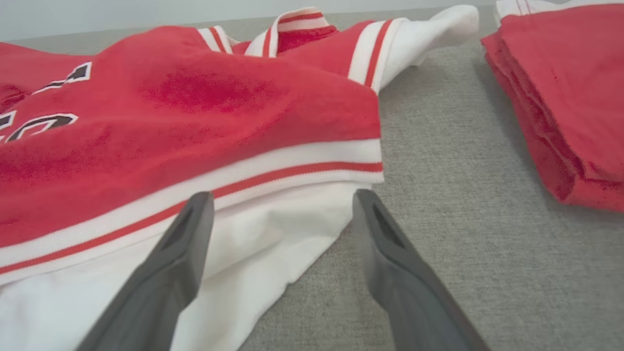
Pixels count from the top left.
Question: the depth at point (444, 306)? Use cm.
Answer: 7.1 centimetres

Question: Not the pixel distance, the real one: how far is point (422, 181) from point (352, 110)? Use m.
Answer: 0.053 metres

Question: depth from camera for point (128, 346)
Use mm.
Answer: 62 millimetres

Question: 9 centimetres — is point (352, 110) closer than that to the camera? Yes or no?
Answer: no

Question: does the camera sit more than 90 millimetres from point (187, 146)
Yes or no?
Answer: yes

